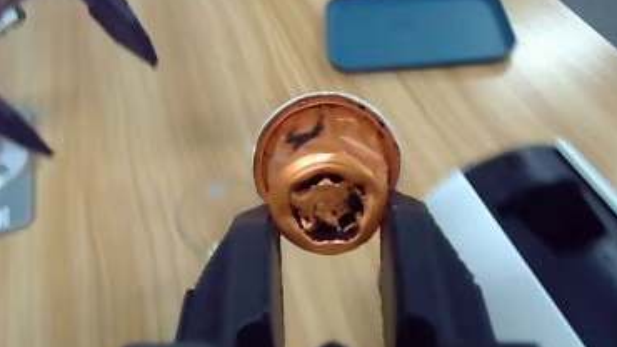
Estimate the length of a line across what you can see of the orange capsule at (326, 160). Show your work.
Physical span ≈ 3.6 cm
Edge pixels: (326, 94), (326, 254)
Span in pixels = 254 - 94 = 160 px
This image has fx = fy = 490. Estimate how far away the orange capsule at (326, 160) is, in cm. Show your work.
Depth = focal length * physical span / span in pixels = 490 * 3.6 / 160 = 11.0 cm
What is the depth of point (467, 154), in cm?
53.8
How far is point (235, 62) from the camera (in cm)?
65.9
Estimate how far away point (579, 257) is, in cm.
20.0
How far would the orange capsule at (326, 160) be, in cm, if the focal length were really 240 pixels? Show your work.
Depth = focal length * physical span / span in pixels = 240 * 3.6 / 160 = 5.4 cm
